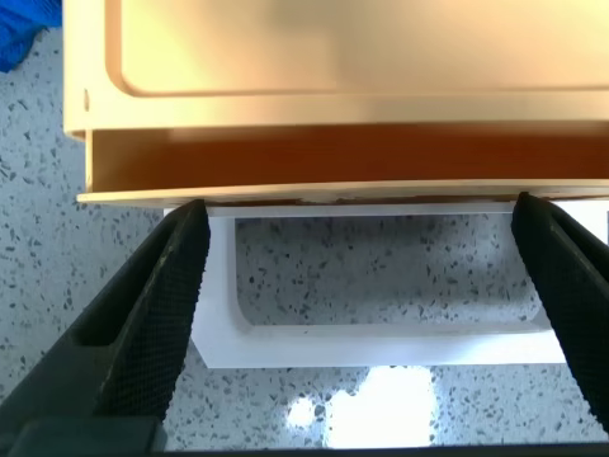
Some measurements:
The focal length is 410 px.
- which one is more distant the white loop handle at column 388, row 345 or point column 147, row 314
= white loop handle at column 388, row 345
- which one is more distant point column 193, row 211 or point column 55, row 320
= point column 55, row 320
- which one is more distant point column 253, row 67 or point column 1, row 207
= point column 1, row 207
- What's the spatial distance between the white loop handle at column 388, row 345 and point column 253, row 67 in mm? Digits only.
= 101
- Give me the direct distance from point column 147, row 314 to point column 327, row 271. I need it in mm. Digits only.
= 111
- How far into the scene is point column 50, row 140, counting from the camera in mm? Digits only.
= 192
- Give the 3D distance separating point column 1, row 207 and point column 193, row 211. I need it in mm. Digits only.
= 138
